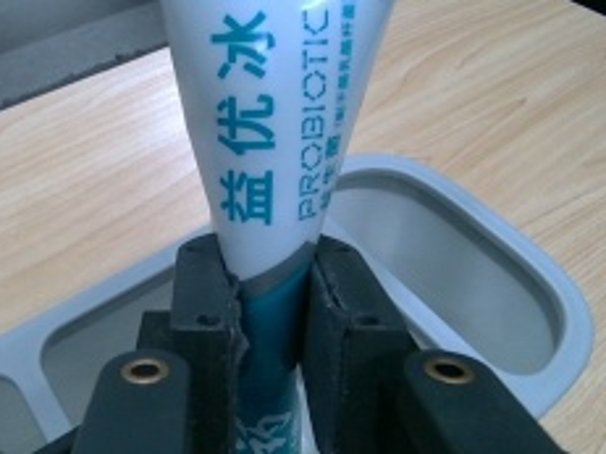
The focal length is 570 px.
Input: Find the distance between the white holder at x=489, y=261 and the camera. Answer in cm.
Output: 15.5 cm
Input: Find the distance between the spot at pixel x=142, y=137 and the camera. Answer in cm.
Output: 33.1 cm
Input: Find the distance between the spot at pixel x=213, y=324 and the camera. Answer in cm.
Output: 7.8 cm
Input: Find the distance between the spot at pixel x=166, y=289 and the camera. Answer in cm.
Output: 13.1 cm
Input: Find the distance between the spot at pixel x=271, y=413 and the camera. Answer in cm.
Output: 9.3 cm
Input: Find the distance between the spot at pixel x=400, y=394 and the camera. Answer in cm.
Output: 7.5 cm
